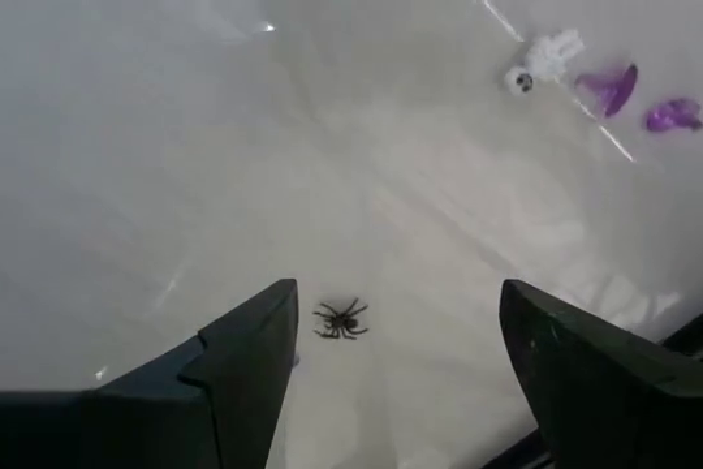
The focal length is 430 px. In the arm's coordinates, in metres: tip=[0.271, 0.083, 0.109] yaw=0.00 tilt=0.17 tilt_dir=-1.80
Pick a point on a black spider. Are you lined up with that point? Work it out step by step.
Black spider: pixel (340, 319)
Where the gripper would land: (401, 158)
Gap right in the picture ≈ -0.032 m
Gap up in the picture ≈ -0.099 m
Picture right, in the arm's axes = (cos(yaw), sin(yaw)) = (cos(0.00), sin(0.00)) = (1.000, 0.000)
Picture up, in the arm's axes = (-sin(yaw), cos(yaw)) = (0.000, 1.000)
Move = gap right * picture right + gap up * picture up = -0.032 * (1.000, 0.000) + (-0.099) * (0.000, 1.000) = (-0.032, -0.099) m
Goal = tip + move = (0.271, 0.083) + (-0.032, -0.099) = (0.239, -0.016) m
Distance to move = sqrt((-0.032)^2 + (-0.099)^2) = 0.104 m
Lined up (within 0.02 m)? 0.104 >= 0.02, so no
